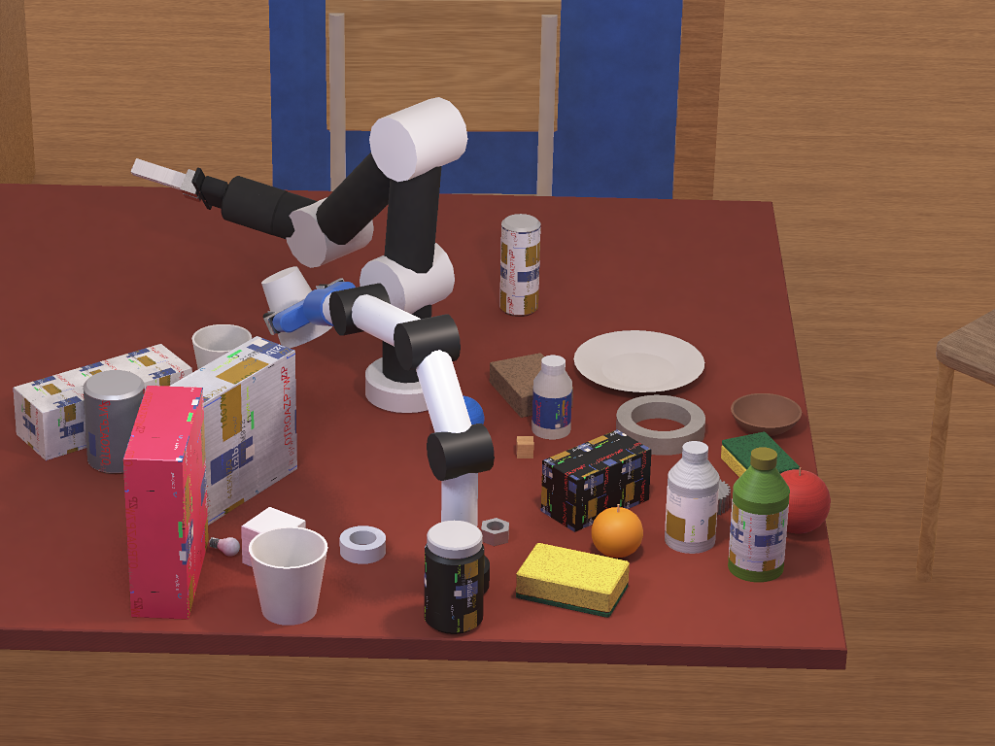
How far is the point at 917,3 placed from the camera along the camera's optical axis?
24.223 feet

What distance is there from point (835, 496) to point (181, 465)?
2301 mm

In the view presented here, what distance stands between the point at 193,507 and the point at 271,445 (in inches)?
9.71

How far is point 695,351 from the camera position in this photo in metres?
3.713

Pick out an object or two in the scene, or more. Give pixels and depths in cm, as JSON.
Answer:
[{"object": "plate", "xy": [638, 361], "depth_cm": 371.3}, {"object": "cup", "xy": [289, 573], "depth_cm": 310.7}]

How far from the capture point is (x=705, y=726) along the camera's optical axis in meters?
4.509

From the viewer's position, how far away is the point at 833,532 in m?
5.038

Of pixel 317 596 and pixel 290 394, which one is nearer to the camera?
pixel 317 596

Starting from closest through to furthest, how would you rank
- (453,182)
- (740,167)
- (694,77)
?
(694,77) < (453,182) < (740,167)

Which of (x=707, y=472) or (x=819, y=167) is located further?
(x=819, y=167)

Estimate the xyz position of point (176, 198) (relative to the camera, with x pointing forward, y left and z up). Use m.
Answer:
(4.143, 0.475, 0.258)

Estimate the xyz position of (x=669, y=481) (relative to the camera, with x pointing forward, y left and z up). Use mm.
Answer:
(3279, -202, -127)

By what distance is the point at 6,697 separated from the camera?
454.2 centimetres

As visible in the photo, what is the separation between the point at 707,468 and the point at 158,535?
0.646m

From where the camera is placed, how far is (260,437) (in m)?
3.373

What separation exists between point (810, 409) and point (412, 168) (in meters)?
2.180

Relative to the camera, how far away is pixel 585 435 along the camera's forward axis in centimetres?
354.5

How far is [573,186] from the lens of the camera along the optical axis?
5430 millimetres
